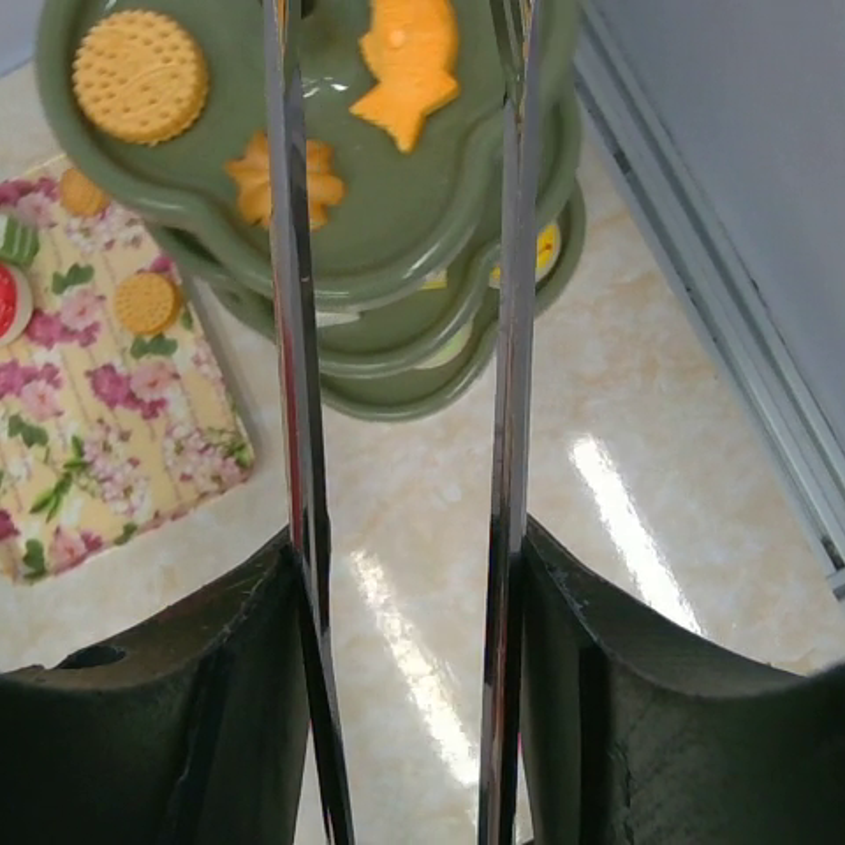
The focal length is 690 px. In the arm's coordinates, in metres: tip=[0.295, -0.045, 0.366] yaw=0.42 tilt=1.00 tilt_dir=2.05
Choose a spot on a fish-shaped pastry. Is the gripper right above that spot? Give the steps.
Fish-shaped pastry: pixel (407, 48)
Where the gripper would land: (470, 516)
Error right in the picture ≈ -0.012 m
Error up in the picture ≈ 0.171 m
Picture right, in the arm's axes = (cos(yaw), sin(yaw)) = (cos(0.42), sin(0.42)) = (0.913, 0.408)
Picture up, in the arm's axes = (-sin(yaw), cos(yaw)) = (-0.408, 0.913)
Move = error right × picture right + error up × picture up = -0.012 × (0.913, 0.408) + 0.171 × (-0.408, 0.913) = (-0.081, 0.151) m
Goal = tip + move = (0.295, -0.045) + (-0.081, 0.151) = (0.214, 0.106) m
Distance to move = √((-0.081)² + 0.151²) = 0.171 m
Lined up (within 0.02 m)? 0.171 ≥ 0.02, so no
